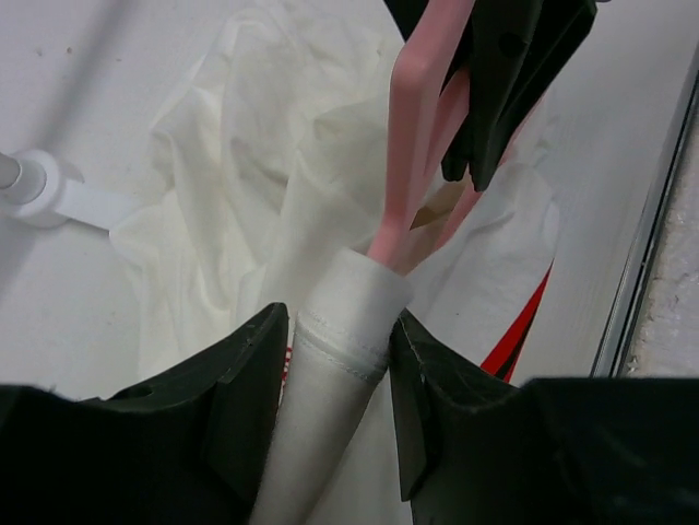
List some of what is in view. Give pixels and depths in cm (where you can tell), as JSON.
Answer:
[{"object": "hanger", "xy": [414, 153]}, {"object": "t-shirt", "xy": [347, 317], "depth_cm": 12.0}]

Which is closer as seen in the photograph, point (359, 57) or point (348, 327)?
point (348, 327)

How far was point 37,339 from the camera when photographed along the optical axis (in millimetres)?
330

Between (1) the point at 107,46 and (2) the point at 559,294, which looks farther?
(1) the point at 107,46

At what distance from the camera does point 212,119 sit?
0.29 metres

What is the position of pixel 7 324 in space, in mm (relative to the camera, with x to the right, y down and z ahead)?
(-273, 44, 334)

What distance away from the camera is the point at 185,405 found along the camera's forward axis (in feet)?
0.22

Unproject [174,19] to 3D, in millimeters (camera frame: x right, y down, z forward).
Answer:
(-154, -215, 364)

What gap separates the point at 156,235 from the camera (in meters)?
0.32

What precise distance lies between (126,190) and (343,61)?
0.20 m

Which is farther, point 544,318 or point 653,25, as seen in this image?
point 653,25

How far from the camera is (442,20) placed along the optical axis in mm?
110

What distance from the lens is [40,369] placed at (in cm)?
32.6

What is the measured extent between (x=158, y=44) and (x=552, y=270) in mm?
370

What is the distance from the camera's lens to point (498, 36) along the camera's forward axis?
124 mm

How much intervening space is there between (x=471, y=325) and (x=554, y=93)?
0.636ft

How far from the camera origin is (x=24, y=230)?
344 millimetres

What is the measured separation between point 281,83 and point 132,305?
0.20 m
